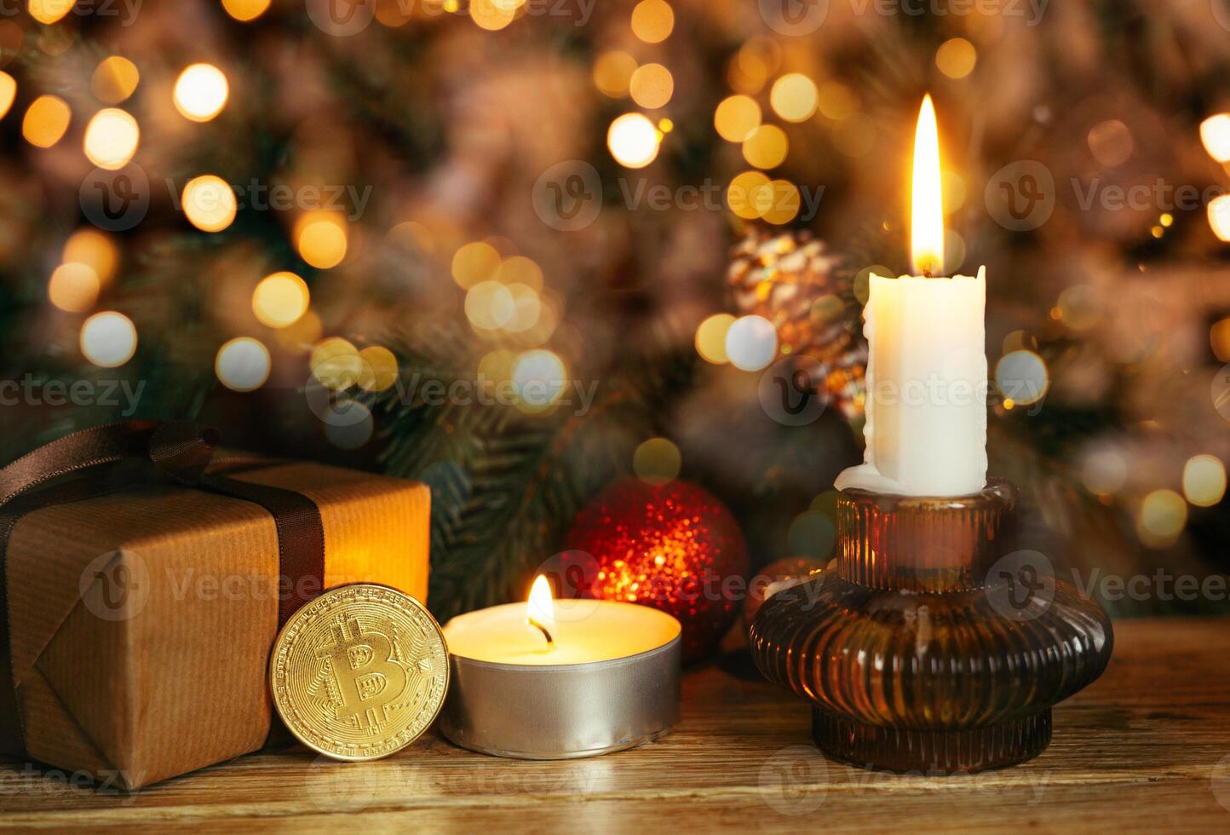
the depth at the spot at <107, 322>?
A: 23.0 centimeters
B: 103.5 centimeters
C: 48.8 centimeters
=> C
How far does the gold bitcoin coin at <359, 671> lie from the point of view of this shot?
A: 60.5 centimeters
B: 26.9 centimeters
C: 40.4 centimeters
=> C
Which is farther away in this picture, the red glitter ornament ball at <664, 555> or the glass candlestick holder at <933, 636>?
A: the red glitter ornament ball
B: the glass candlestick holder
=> A
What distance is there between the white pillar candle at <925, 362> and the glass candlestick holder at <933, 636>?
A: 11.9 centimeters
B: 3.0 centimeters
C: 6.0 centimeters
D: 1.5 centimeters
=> C
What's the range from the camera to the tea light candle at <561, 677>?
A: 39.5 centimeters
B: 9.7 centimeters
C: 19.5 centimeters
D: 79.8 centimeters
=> A
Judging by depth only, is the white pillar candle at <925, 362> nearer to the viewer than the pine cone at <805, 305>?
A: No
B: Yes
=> B
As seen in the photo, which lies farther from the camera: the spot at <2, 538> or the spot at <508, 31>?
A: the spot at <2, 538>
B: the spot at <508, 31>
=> B
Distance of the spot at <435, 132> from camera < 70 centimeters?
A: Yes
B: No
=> A
